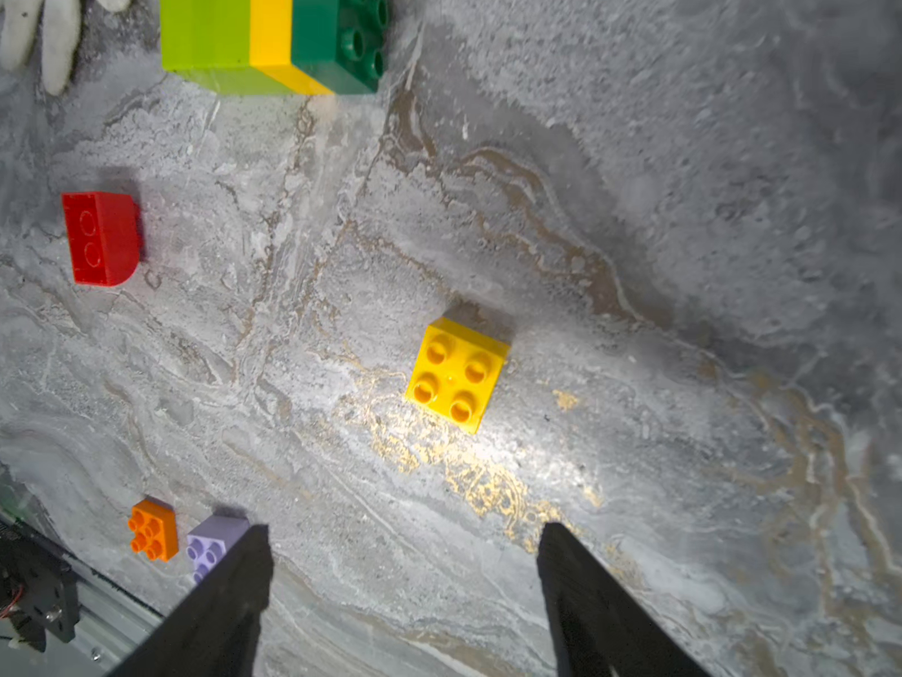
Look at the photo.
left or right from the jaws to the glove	left
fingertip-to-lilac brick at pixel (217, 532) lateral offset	left by 11.7cm
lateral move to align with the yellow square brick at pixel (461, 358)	right by 1.9cm
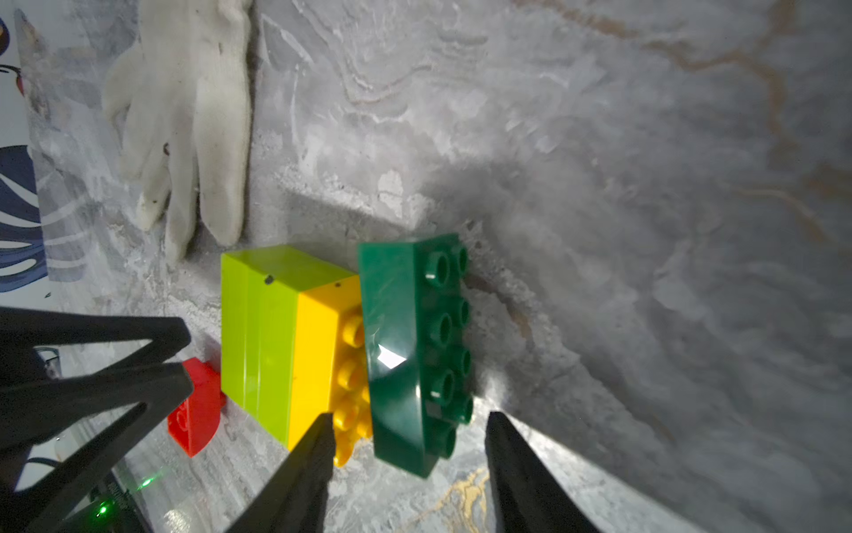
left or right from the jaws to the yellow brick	left
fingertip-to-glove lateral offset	left by 13.1cm
